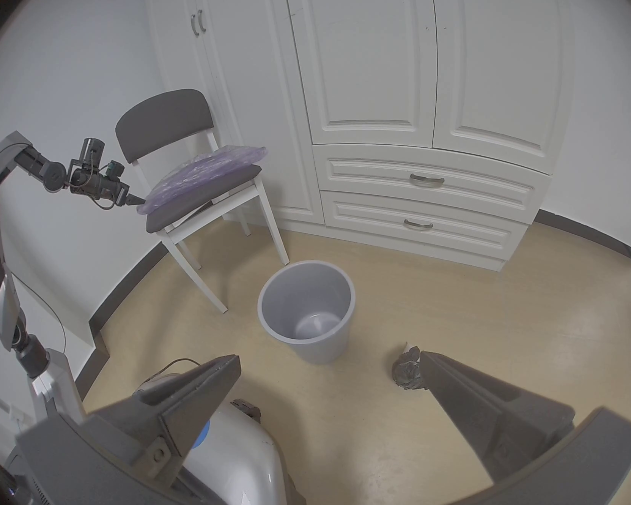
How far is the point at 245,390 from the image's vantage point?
1.650ft

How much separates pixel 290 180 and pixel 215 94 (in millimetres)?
505

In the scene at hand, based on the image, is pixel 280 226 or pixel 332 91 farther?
pixel 280 226

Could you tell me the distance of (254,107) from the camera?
63.1 centimetres

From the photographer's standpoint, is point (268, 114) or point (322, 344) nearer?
point (322, 344)

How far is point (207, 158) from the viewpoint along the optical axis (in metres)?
0.604

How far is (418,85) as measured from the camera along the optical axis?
0.387 metres

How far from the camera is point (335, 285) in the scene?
1.717 feet

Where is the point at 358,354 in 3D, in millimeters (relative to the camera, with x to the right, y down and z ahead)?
(128, 304, 538)

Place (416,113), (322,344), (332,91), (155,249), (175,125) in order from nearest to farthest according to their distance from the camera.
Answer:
(322,344) < (416,113) < (332,91) < (175,125) < (155,249)

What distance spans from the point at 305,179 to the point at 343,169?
176 millimetres

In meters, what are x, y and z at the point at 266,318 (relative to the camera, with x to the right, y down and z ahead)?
(-0.114, 0.151, 0.432)

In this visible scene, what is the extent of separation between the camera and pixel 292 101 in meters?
0.566

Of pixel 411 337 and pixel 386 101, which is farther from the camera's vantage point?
pixel 411 337

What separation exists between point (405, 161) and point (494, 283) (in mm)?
596

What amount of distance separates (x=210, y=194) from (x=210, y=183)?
37mm

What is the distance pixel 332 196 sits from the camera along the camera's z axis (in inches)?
30.37

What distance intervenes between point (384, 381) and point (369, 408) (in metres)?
0.085

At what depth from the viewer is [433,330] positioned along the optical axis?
0.537 meters

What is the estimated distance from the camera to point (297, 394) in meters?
0.480

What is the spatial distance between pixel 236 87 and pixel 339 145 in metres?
0.472

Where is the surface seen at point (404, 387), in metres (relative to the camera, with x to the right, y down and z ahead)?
(0.207, 0.317, 0.379)

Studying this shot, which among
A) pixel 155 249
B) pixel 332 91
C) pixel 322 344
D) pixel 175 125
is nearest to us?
pixel 322 344
